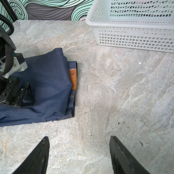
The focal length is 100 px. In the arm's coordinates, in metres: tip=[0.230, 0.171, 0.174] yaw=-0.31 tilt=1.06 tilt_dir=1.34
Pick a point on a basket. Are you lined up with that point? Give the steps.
Basket: at (139, 39)
Spot straight below the gripper: (87, 151)
Offset right in the picture ≈ 0.188 m
Offset up in the picture ≈ 0.283 m
Picture right, in the arm's axes = (cos(yaw), sin(yaw)) = (cos(-0.31), sin(-0.31)) = (0.952, -0.305)
Picture up, in the arm's axes = (-sin(yaw), cos(yaw)) = (0.305, 0.952)
Move = offset right × picture right + offset up × picture up = 0.188 × (0.952, -0.305) + 0.283 × (0.305, 0.952) = (0.265, 0.212) m
Goal = tip + move = (0.230, 0.171) + (0.265, 0.212) = (0.495, 0.383) m
Length of the move = √(0.265² + 0.212²) = 0.339 m
Lined up (within 0.02 m)? 0.339 ≥ 0.02, so no
